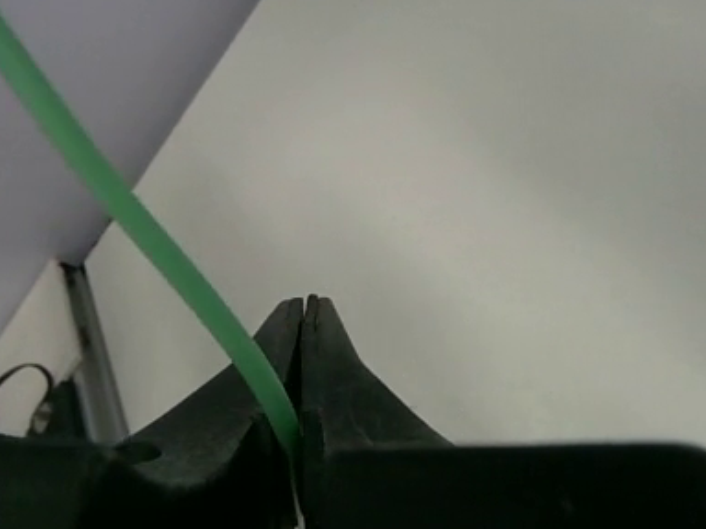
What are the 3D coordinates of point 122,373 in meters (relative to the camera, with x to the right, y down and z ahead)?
(-0.183, 0.086, 0.577)

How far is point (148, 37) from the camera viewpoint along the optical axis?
694 mm

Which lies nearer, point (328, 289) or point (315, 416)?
point (315, 416)

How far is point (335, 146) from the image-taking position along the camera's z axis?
48.0cm

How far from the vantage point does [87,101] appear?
2.303ft

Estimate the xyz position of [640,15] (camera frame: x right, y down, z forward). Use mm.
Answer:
(136, -118, 338)

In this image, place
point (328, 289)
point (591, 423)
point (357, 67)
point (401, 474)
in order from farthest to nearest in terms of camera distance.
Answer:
point (357, 67) > point (328, 289) > point (591, 423) > point (401, 474)

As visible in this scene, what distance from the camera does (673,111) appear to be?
30.9 centimetres

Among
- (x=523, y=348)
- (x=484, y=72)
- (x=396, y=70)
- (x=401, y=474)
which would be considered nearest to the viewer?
(x=401, y=474)

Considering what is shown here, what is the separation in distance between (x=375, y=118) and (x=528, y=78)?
0.371 ft

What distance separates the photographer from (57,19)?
65.2cm

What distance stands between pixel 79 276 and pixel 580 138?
551 millimetres

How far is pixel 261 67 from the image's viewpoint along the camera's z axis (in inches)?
23.74

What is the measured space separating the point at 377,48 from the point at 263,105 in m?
0.126

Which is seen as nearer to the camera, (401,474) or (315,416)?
(401,474)

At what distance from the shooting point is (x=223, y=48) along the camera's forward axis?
728 millimetres

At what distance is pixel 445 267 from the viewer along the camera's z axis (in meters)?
0.371

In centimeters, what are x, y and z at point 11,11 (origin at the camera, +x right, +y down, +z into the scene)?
(-30.9, -22.9, 63.3)

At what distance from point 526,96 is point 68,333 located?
1.574 ft

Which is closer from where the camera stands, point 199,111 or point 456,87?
point 456,87

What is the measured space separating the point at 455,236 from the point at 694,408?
14.7 centimetres

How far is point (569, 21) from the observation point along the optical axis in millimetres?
371

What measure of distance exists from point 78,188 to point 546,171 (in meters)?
0.552
